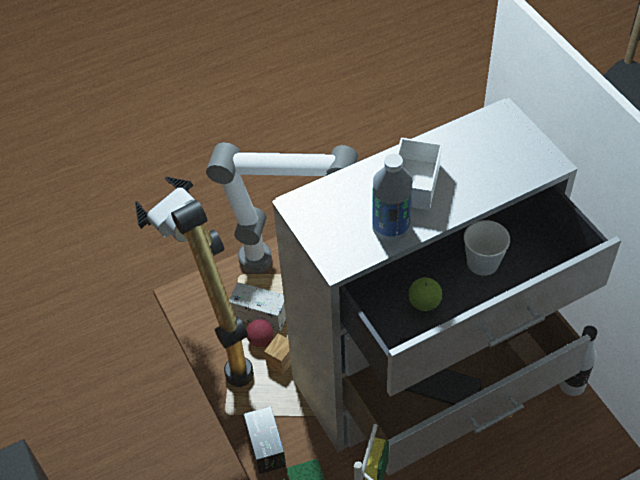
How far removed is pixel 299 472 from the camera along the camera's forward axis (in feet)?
7.063

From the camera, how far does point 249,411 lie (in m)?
2.277

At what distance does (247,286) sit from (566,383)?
0.784 m

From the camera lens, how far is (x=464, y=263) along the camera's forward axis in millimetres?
1900

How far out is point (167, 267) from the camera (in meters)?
3.443

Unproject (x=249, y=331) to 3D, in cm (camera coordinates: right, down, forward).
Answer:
(-16.8, 21.8, 234.3)

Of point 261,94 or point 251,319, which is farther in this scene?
point 261,94

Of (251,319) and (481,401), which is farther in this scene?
(251,319)

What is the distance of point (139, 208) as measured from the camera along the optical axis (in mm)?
2190

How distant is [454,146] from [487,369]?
528 millimetres

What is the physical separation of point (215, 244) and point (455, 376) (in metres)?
0.582

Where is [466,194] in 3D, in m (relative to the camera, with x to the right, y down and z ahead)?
(0.268, -0.083, 1.802)

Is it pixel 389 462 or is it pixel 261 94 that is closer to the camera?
pixel 389 462

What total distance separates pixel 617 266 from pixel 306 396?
2.623ft

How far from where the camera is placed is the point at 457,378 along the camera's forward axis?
2098 mm

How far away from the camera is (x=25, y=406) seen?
10.262ft

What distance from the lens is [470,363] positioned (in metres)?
2.129

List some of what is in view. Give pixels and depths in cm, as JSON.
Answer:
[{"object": "block", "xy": [278, 354], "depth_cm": 229.2}, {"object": "box", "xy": [524, 350], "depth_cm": 209.2}]
